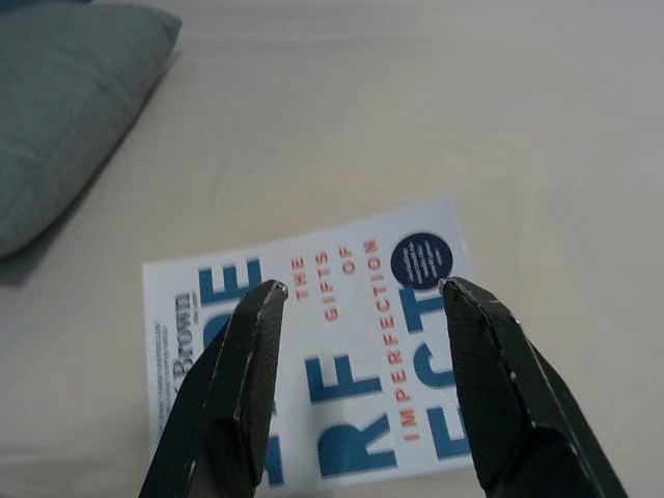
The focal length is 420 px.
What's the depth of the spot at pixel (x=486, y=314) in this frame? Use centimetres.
It's 8.5cm away.
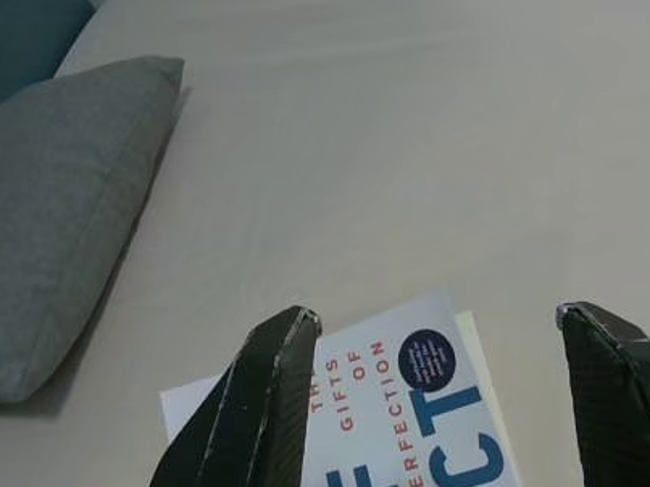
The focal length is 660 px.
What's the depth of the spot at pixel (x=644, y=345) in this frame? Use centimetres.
It's 8.3cm away.
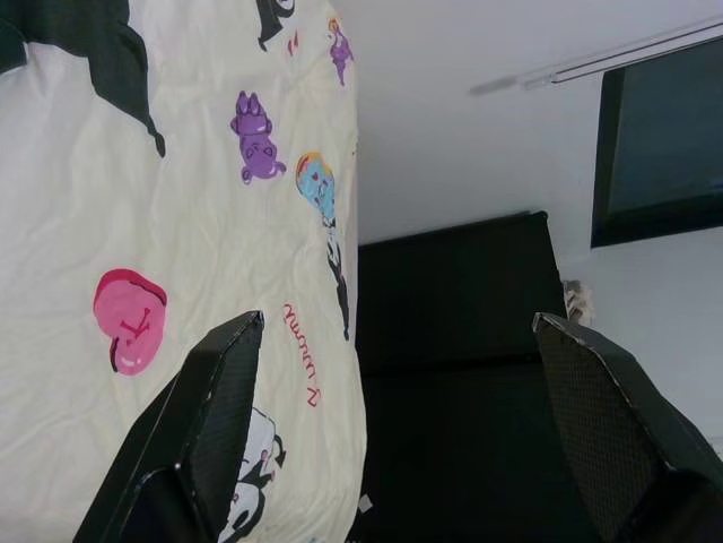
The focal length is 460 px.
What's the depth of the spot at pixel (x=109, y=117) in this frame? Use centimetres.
It's 31.2cm away.
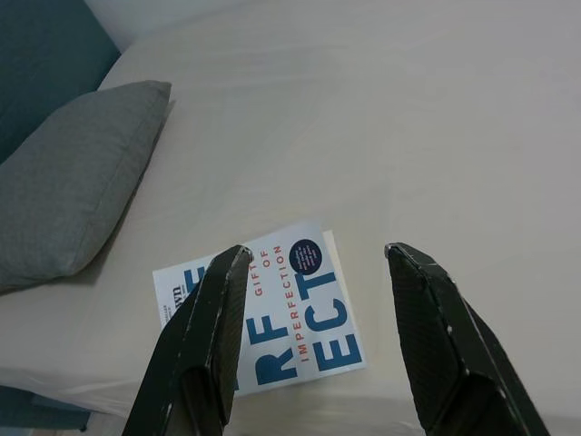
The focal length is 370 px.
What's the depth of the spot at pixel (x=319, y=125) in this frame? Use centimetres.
It's 53.7cm away.
